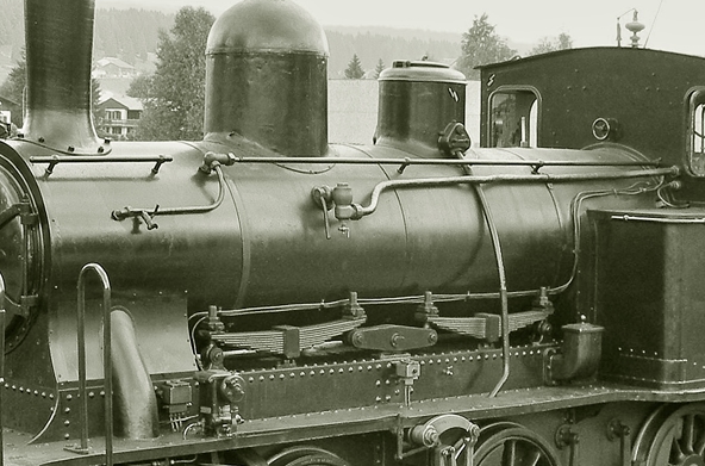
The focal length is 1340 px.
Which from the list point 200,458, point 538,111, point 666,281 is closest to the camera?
point 200,458

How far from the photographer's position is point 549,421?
27.8 ft

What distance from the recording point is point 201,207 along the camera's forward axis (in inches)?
274

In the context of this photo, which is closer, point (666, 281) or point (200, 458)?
point (200, 458)

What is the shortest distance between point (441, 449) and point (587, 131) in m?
3.22

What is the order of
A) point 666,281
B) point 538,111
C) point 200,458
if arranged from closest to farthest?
point 200,458 → point 666,281 → point 538,111

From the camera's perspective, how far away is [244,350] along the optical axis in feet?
23.3

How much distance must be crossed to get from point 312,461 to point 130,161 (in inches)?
74.3

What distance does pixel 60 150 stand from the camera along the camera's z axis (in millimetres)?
6796

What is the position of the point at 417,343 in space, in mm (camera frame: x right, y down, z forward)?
(378, 644, 7785)

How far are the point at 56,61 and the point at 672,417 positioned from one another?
186 inches

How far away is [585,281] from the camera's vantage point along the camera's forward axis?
8896 millimetres

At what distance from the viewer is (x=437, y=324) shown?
26.2 ft

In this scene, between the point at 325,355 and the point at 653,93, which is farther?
the point at 653,93

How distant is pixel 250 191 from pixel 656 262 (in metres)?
2.78

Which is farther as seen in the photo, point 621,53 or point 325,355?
point 621,53

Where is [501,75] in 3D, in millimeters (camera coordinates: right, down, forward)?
(1145, -1201, 10449)

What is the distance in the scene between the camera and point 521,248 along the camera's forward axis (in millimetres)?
8503

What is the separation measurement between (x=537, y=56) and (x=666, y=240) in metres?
2.26

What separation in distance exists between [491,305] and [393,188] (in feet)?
3.97

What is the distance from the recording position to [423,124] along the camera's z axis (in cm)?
856

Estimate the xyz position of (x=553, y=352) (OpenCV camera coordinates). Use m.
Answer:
(1.29, 0.77, 8.62)

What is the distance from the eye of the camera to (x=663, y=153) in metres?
9.46
